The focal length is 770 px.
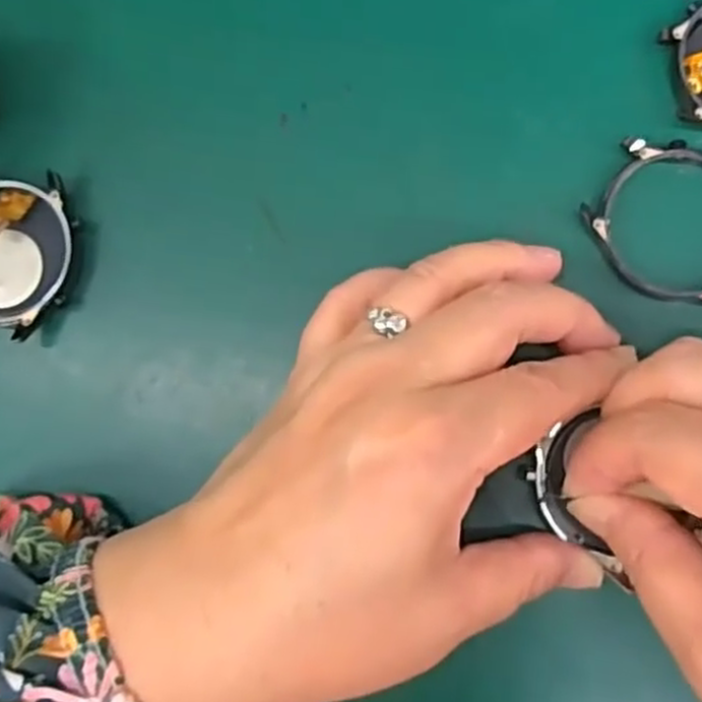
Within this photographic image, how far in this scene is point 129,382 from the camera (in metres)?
0.244

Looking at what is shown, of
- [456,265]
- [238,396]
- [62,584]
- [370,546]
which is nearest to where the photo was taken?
[370,546]

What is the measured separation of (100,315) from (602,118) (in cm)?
17.1

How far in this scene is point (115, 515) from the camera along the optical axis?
240 mm

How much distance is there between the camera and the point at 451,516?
7.11 inches

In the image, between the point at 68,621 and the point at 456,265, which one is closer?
the point at 68,621

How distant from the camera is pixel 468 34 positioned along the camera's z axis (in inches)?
9.60

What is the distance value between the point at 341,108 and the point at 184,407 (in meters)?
0.107

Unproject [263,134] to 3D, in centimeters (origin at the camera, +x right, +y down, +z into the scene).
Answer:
(-2.8, -7.0, 24.7)

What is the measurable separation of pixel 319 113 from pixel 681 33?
0.378 ft

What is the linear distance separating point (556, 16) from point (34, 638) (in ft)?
0.751

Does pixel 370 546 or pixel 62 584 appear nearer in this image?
pixel 370 546

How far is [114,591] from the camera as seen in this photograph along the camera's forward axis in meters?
0.190

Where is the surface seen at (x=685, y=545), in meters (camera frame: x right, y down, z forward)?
(0.082, 0.047, 0.188)

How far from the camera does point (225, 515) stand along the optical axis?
19.0cm

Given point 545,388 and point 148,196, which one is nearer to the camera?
point 545,388

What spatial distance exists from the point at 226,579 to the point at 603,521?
0.323ft

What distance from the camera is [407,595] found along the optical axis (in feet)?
0.588

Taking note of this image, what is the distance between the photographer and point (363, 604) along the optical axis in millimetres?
175

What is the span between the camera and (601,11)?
0.240 metres

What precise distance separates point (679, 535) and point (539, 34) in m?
0.159

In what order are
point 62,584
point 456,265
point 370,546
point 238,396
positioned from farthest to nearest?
point 238,396 > point 456,265 > point 62,584 > point 370,546

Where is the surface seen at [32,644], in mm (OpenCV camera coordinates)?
(-70, 65, 180)
